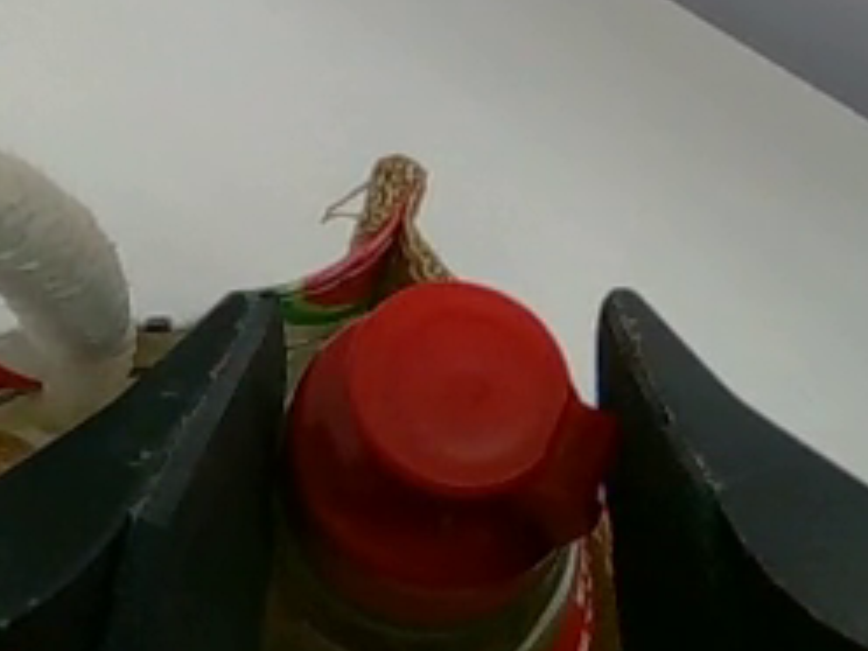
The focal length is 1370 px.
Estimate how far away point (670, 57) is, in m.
0.421
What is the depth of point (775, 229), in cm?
39.1
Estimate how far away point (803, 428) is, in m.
0.357
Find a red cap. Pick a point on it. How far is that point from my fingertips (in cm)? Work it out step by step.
Where the fingertips would meet: at (432, 328), depth ~ 14.9 cm
Red cap: at (449, 456), depth ~ 12.0 cm
Forward = object depth - fingertip depth = 12.0 - 14.9 = -2.9 cm
Right of the fingertips ~ 0.1 cm
Down from the fingertips ~ 0.7 cm
Total distance = sqrt(forward**2 + right**2 + down**2) = sqrt((-2.9)**2 + 0.1**2 + 0.7**2) = 3.0 cm
